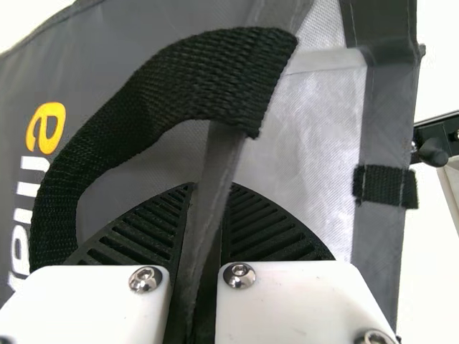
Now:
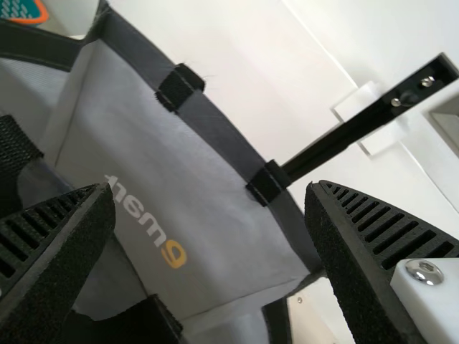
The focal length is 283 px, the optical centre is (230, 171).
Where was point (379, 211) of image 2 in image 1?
on the gripper
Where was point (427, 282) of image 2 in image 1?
on the gripper
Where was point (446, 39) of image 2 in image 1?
out of view
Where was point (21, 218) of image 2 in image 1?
on the gripper
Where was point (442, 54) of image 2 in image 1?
out of view
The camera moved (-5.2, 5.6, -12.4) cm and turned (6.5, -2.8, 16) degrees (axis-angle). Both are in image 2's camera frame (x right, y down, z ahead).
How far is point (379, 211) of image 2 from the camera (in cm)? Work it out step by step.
Same point in image 1: it moves with the camera, so can't triangulate
Depth: about 8.7 cm
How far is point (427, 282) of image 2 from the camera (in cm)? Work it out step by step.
Same point in image 1: it moves with the camera, so can't triangulate
Depth: about 5.8 cm
